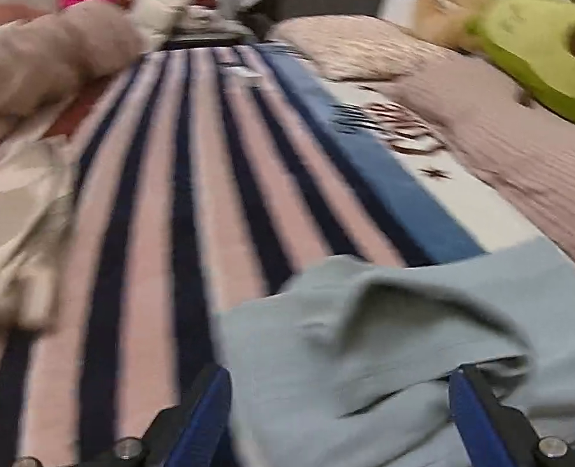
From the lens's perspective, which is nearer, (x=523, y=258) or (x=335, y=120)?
(x=523, y=258)

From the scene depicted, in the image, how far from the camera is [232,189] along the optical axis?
1.412ft

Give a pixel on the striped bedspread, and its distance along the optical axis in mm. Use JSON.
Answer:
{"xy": [141, 246], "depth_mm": 339}

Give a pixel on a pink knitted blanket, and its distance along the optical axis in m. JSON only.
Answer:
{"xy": [567, 164], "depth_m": 0.395}

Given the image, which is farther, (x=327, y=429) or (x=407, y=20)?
(x=407, y=20)

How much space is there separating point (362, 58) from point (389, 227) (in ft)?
1.99

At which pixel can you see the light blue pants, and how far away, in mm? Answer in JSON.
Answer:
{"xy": [427, 348], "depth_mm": 191}

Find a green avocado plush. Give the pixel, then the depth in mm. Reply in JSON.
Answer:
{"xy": [567, 55], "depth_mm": 507}

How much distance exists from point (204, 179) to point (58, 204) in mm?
172

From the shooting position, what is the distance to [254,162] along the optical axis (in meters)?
0.49

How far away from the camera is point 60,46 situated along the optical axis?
1.954 ft

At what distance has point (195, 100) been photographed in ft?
2.29

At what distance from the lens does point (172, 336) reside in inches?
10.12

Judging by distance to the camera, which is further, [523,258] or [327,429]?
[523,258]

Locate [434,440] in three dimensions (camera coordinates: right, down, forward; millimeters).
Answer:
(64, 93, 148)

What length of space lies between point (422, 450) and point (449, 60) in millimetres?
767

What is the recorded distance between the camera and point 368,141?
0.57 metres

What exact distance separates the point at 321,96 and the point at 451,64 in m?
0.27

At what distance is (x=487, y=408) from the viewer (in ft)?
0.27

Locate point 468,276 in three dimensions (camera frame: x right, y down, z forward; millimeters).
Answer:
(141, 32, 281)

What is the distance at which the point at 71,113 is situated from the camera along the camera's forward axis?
2.150 ft
